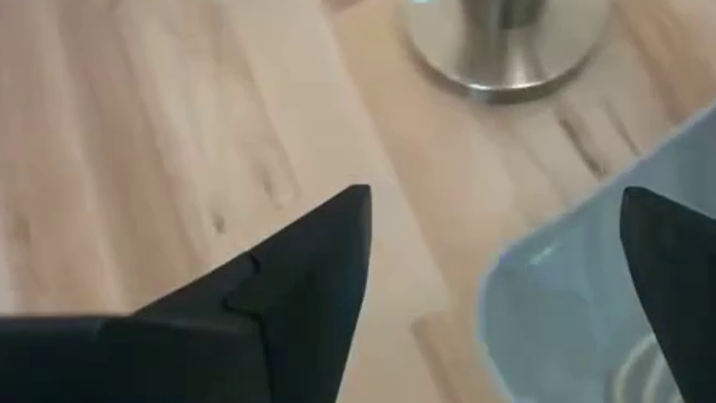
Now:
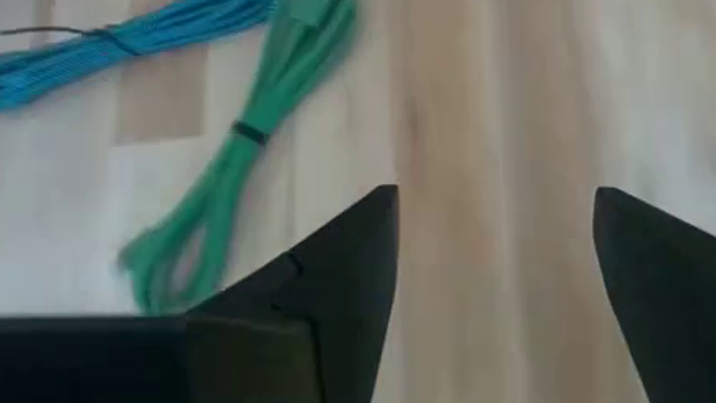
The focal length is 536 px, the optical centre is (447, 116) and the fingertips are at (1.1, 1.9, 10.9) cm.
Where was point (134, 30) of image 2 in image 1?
out of view
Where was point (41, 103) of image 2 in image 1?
out of view
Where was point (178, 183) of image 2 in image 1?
out of view
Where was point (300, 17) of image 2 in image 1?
out of view
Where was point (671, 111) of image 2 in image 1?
[227, 151]
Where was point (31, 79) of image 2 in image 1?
out of view
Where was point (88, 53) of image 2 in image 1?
out of view
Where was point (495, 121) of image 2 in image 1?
[93, 206]
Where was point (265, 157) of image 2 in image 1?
out of view
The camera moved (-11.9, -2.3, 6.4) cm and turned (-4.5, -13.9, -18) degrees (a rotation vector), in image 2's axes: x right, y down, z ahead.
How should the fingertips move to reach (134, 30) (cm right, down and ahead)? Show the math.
Same point in image 1: out of view, so can't triangulate
Depth ~ 24.1 cm
Right of the camera = (x - centre x) * depth / focal length = (134 - 447) * 24.1 / 536 = -14.1 cm
Down from the camera = (y - centre y) * depth / focal length = (30 - 116) * 24.1 / 536 = -3.9 cm
From the fingertips = (right, down, depth) - fingertips = (-14.1, -3.9, 24.1) - (1.1, 1.9, 10.9) = (-15.2, -5.8, 13.2) cm
Would closing now pinch that exact spot? no
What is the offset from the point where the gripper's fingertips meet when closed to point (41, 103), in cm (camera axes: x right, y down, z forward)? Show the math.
Same point in image 1: out of view, so can't triangulate
Depth ~ 25.8 cm
Right of the camera ~ -19.7 cm
Down from the camera ~ -0.6 cm
From the fingertips = (right, down, depth) - fingertips = (-19.7, -0.6, 25.8) - (1.1, 1.9, 10.9) = (-20.8, -2.5, 14.9) cm
Would closing now pinch that exact spot? no
